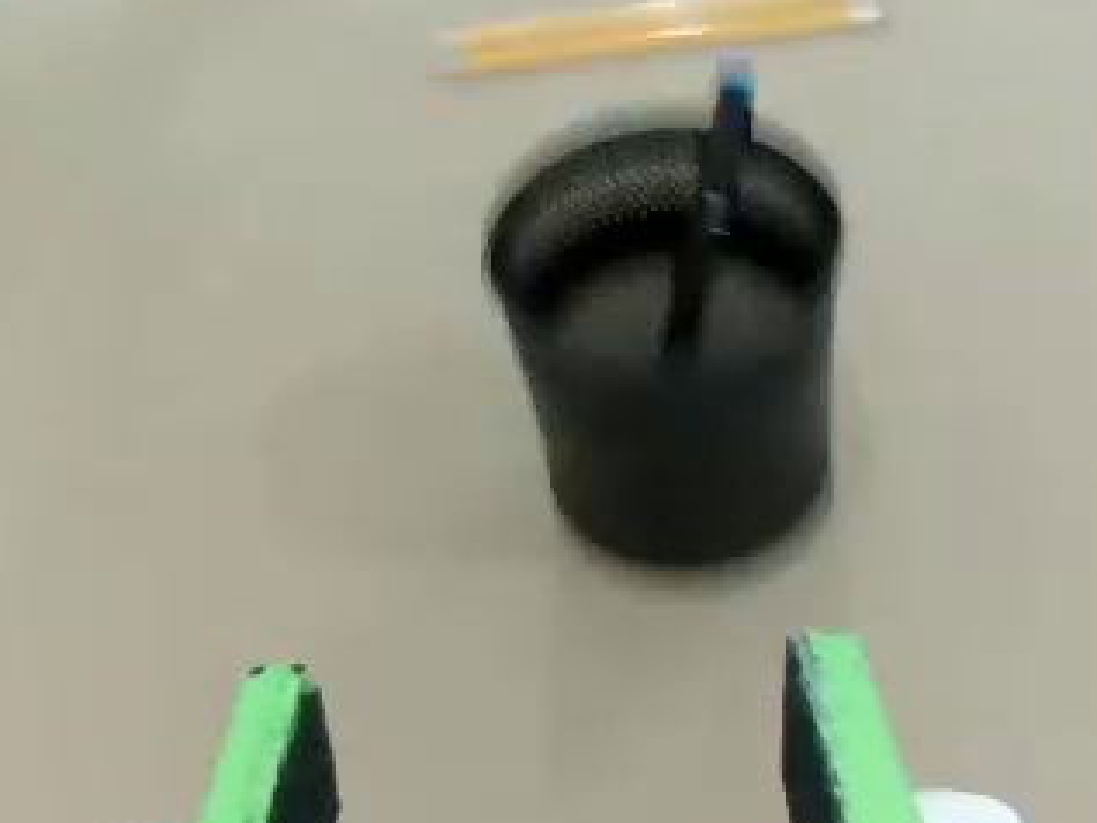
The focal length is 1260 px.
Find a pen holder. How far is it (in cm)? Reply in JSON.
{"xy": [686, 454], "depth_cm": 29.6}
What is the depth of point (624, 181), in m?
0.312
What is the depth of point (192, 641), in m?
0.353
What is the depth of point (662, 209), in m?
0.319
